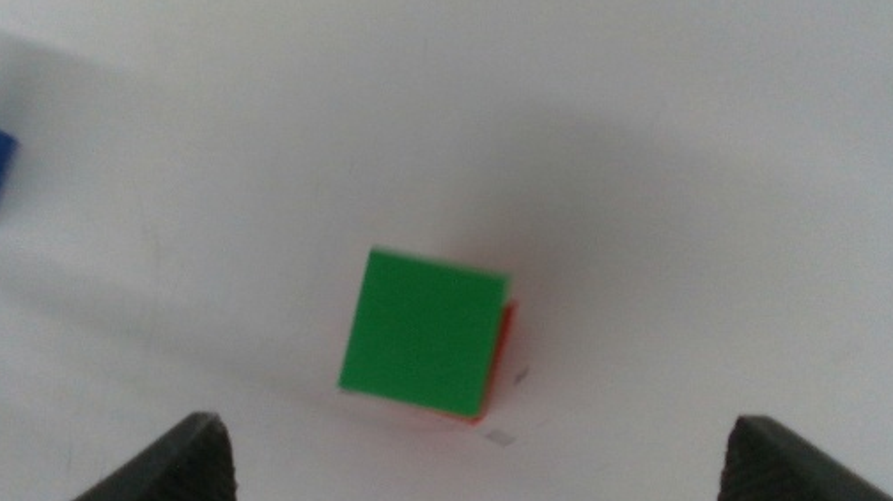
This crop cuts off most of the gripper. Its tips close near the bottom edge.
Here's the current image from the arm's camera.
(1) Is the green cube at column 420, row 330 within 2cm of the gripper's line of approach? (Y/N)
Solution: N.
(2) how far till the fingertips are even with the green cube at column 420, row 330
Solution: 0.133m.
